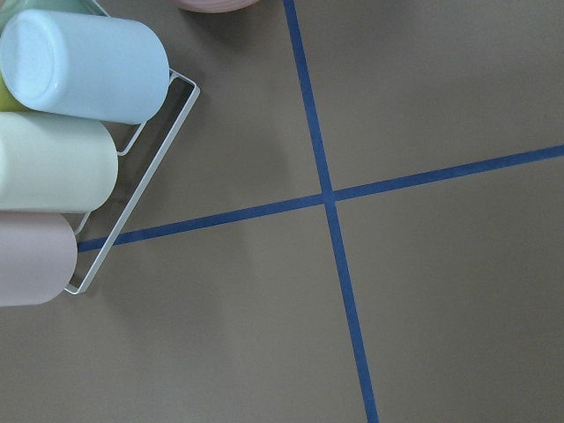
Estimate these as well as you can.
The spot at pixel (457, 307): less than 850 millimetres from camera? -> yep
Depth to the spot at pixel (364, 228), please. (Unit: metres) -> 0.374 metres
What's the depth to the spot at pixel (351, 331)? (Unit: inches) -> 14.6 inches
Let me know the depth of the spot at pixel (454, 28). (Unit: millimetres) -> 375 millimetres
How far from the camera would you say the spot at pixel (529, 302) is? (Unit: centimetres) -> 36.2 centimetres
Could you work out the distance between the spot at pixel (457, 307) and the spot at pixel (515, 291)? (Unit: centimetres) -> 5.2 centimetres
